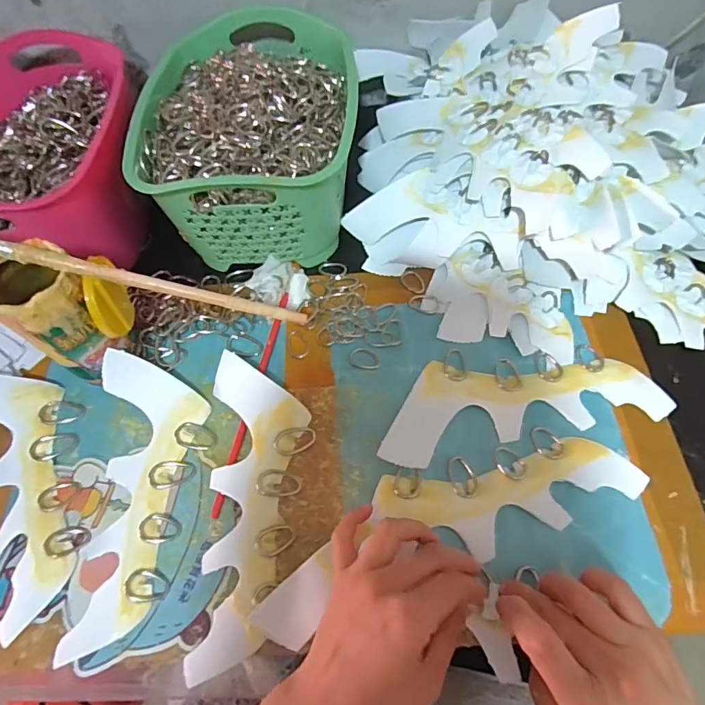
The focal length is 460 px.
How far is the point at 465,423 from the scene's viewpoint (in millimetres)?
375

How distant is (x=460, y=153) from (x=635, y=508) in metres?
0.333

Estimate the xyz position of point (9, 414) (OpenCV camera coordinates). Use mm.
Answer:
(-293, 53, 401)

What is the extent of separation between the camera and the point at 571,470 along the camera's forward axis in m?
0.345

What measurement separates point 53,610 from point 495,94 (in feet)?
1.933

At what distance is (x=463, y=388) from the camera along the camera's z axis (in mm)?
388

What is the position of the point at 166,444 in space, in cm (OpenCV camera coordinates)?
(-15.3, 7.5, 38.2)

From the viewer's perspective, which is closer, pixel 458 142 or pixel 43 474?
pixel 43 474

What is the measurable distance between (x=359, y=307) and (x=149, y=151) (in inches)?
9.25

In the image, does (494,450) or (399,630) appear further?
(494,450)

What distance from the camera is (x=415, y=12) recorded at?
506 millimetres

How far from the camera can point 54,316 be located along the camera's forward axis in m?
0.334

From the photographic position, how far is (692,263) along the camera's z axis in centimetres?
42.9

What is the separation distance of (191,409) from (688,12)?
703 millimetres

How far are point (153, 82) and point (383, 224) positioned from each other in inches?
10.30

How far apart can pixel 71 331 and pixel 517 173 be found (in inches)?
15.16

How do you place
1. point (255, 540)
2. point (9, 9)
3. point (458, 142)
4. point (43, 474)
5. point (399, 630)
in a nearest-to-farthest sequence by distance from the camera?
point (399, 630)
point (255, 540)
point (43, 474)
point (458, 142)
point (9, 9)

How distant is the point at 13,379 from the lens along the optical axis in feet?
1.329

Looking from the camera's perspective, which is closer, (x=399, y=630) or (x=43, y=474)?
(x=399, y=630)

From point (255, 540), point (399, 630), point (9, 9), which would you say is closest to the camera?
point (399, 630)

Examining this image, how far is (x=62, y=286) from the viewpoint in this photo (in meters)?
0.329

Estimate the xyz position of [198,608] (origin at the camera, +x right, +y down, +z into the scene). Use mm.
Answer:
(-109, 182, 330)

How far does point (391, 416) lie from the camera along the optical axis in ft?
1.269
